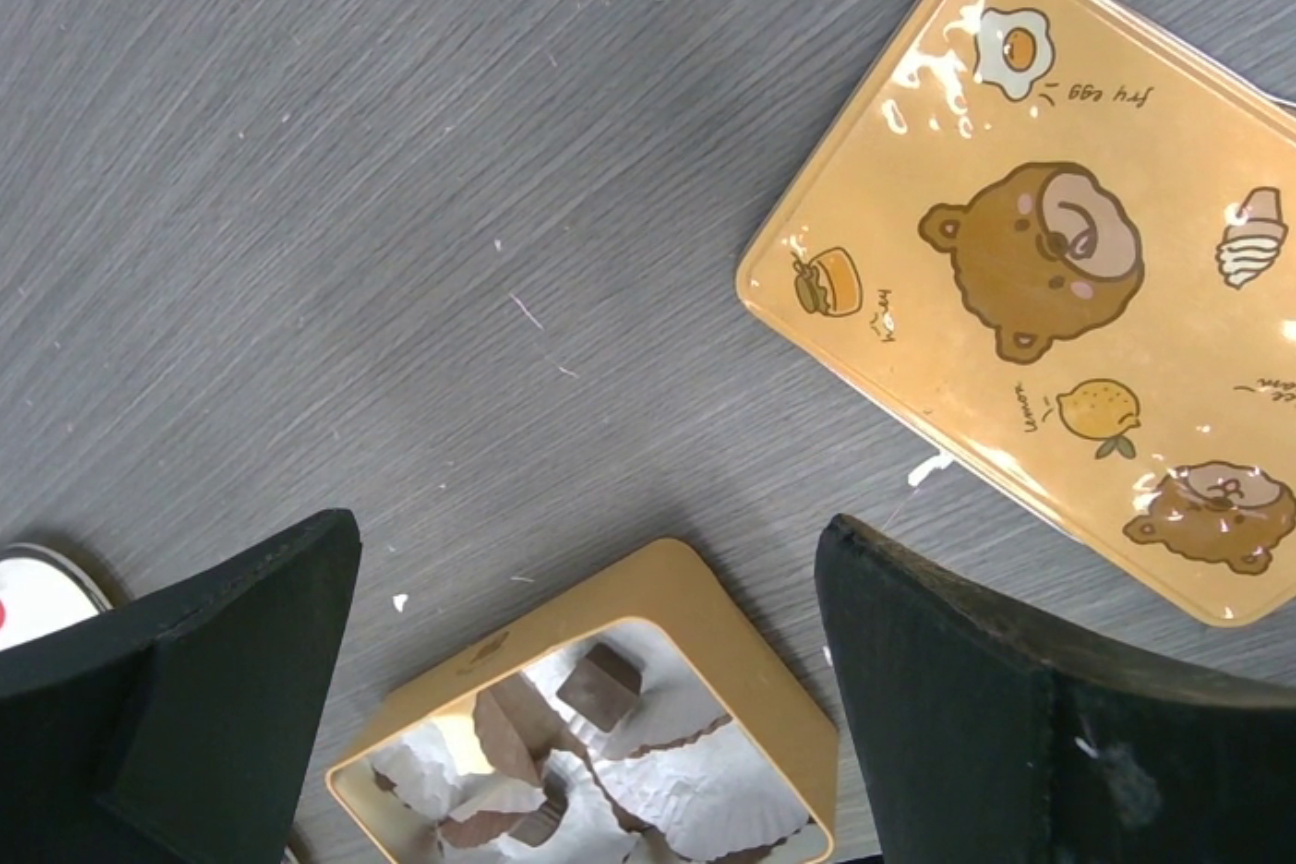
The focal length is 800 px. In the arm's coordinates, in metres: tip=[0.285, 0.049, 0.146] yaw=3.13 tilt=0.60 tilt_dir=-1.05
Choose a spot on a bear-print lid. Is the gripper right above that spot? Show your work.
Bear-print lid: pixel (1069, 244)
Spot straight below the gripper: (716, 348)
Error right in the picture ~ 0.098 m
Error up in the picture ~ 0.041 m
Picture right, in the arm's axes = (cos(yaw), sin(yaw)) = (cos(3.13), sin(3.13)) = (-1.000, 0.012)
Picture up, in the arm's axes = (-sin(yaw), cos(yaw)) = (-0.012, -1.000)
Move = error right * picture right + error up * picture up = 0.098 * (-1.000, 0.012) + 0.041 * (-0.012, -1.000) = (-0.098, -0.040) m
Target = tip + move = (0.285, 0.049) + (-0.098, -0.040) = (0.187, 0.009) m
Distance to move = sqrt((-0.098)**2 + (-0.040)**2) = 0.106 m
Lined up (within 0.02 m)? 0.106 >= 0.02, so no
